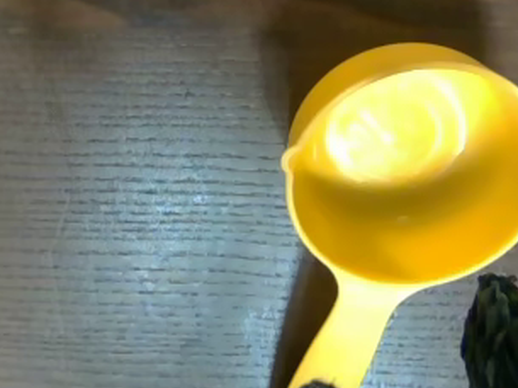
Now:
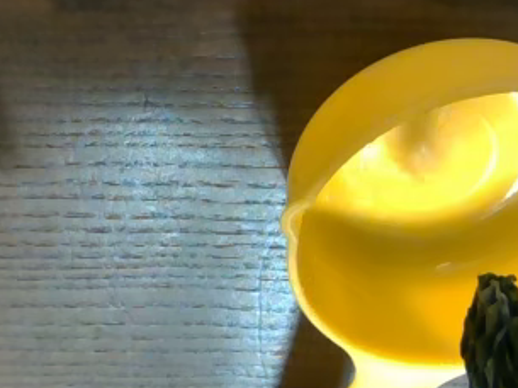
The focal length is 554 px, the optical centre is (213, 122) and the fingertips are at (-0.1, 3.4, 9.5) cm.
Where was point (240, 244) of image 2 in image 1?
[254, 204]
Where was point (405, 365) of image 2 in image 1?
[375, 283]
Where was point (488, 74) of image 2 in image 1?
[417, 63]
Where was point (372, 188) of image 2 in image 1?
[352, 156]
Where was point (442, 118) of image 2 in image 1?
[397, 101]
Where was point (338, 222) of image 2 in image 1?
[326, 181]
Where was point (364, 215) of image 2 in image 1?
[346, 175]
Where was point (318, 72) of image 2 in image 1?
[311, 71]
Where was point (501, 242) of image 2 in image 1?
[446, 198]
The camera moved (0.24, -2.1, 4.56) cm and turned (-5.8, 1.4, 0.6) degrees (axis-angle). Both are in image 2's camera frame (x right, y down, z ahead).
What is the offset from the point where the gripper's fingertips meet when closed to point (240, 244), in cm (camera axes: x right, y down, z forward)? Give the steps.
Match in image 1: (254, 204)
Lens distortion: small
Corrected for the turn = (254, 204) rotated by (5.8, -1.4, -0.6) degrees = (241, 147)
Parallax in y = 147 - 244 = -97 px
Pixels from centre = 147 - 122 = 25 px
Depth = (focal length × move down - pixels from centre × move ahead) / parallax = (554 × (-2.1) - 25 × 4.56) / (-97) = (-1163.4 - 114) / (-97) = -1277.4 / (-97) = 13.2 cm
Right of the camera = (x - centre x) × depth / focal length = (240 - 213) × 13.2 / 554 = 0.6 cm
Down from the camera = (y - centre y) × depth / focal length = (244 - 122) × 13.2 / 554 = 2.9 cm
Offset = (right, down, depth) - fingertips = (0.6, 2.9, 13.2) - (-0.1, 3.4, 9.5) = (0.7, -0.5, 3.7) cm
Would the fingertips close on that exact spot? no
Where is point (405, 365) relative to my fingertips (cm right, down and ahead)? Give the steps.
Match in image 1: (375, 283)
Lens distortion: small
Corrected for the turn = (375, 283) rotated by (5.8, -1.4, -0.6) degrees = (358, 221)
Parallax in y = 221 - 365 = -144 px
Pixels from centre = 221 - 122 = 99 px
Depth = (focal length × move down - pixels from centre × move ahead) / parallax = (554 × (-2.1) - 99 × 4.56) / (-144) = (-1163.4 - 451.44) / (-144) = -1614.84 / (-144) = 11.2 cm
Right of the camera = (x - centre x) × depth / focal length = (405 - 213) × 11.2 / 554 = 3.9 cm
Down from the camera = (y - centre y) × depth / focal length = (365 - 122) × 11.2 / 554 = 4.9 cm
Offset = (right, down, depth) - fingertips = (3.9, 4.9, 11.2) - (-0.1, 3.4, 9.5) = (4.0, 1.5, 1.7) cm
Would the fingertips close on that exact spot? no
